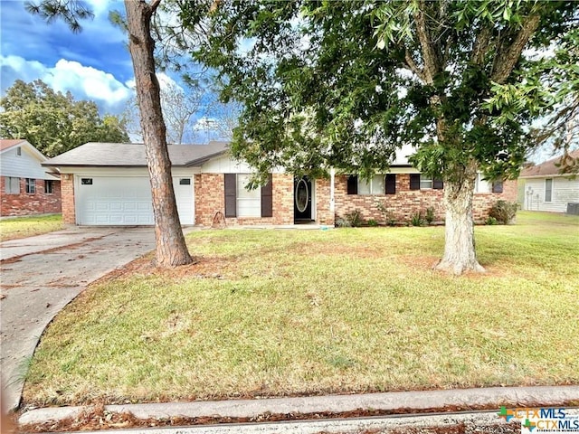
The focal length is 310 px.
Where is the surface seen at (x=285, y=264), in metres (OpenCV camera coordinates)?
(-0.09, 1.04, 6.78)

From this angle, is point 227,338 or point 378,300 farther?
point 378,300

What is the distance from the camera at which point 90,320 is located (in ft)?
12.9

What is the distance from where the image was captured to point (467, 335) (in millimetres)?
3508

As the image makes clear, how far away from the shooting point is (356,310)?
4.21m

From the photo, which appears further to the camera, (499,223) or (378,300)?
(499,223)

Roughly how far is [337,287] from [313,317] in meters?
1.31

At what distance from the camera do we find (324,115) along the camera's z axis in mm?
5324

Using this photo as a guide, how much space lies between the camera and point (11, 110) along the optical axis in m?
26.6

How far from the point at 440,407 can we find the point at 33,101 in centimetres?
3922

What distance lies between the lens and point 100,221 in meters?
14.3

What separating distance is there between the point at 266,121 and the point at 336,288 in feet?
11.5

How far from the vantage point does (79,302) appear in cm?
454

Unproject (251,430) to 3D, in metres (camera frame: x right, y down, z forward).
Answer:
(-0.28, 1.55, 2.24)

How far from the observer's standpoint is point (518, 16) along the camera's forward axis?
3066 millimetres

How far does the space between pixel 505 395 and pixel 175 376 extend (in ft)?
9.28

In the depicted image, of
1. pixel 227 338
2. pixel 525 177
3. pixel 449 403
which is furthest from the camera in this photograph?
pixel 525 177

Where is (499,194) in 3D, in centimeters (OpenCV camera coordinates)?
(1008, -106, 1478)

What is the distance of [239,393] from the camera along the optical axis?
258cm

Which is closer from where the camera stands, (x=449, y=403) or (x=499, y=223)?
(x=449, y=403)

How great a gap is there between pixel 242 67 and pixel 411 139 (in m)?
3.67

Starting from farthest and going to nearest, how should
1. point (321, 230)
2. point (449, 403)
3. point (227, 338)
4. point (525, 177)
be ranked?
point (525, 177) > point (321, 230) > point (227, 338) > point (449, 403)

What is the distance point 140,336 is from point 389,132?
4575 mm
